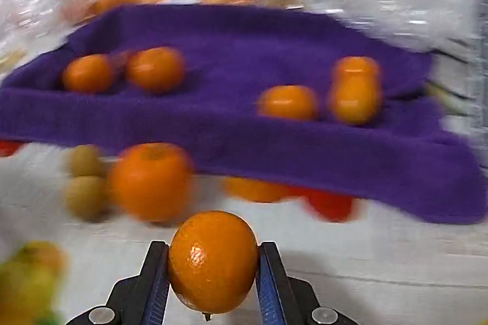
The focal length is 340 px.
Can you estimate how wide the small orange near (x=213, y=262) actually is?
=> about 3.1 cm
Along the viewing direction, how far away is the small orange near (x=213, y=262)?
=> about 10.3 cm
Let me know the depth of the purple towel near (x=262, y=132).
=> about 18.6 cm
Could you tell me how far apart the purple towel near (x=262, y=132) and the small orange near (x=213, y=262) really are?
=> about 9.9 cm
